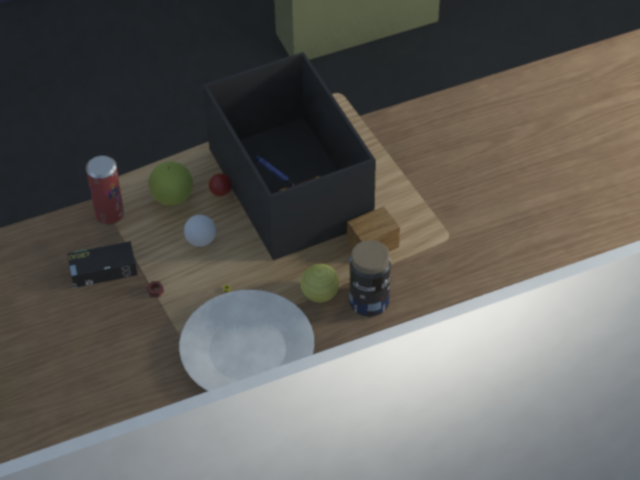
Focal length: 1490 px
Prompt: Judging from the image, how far is the jar at (369, 278) from the block at (374, 229)? Reply in plain English.
Response: I get 0.16 metres.

Prompt: What's the 3D distance the ball at (220, 184) to the plate at (243, 337)? Reply in plain English.
Response: ~0.32 metres

Prompt: Let me know the depth of the point at (313, 132). Reply in plain English.
Response: Roughly 2.84 metres from the viewpoint.

Prompt: Not the pixel distance, the real one: how far is the point at (155, 152) from the point at (91, 88)? Reply in plain English.
Response: ~0.30 metres

Prompt: What's the camera depth reading for the plate at (243, 337)? Reply in plain English.
Response: Close to 2.54 metres.

Prompt: Is the ball at (220, 184) less than 4 metres out from the lens?
Response: yes

Prompt: Which one is closer up, the point at (155, 152) or the block at (374, 229)? Reply in plain English.
Response: Pretty sure it's the block at (374, 229).

Prompt: How far apart are the point at (313, 132) and the point at (244, 318) in real space, point to point? Reply in plain English.
Response: Roughly 0.45 metres.

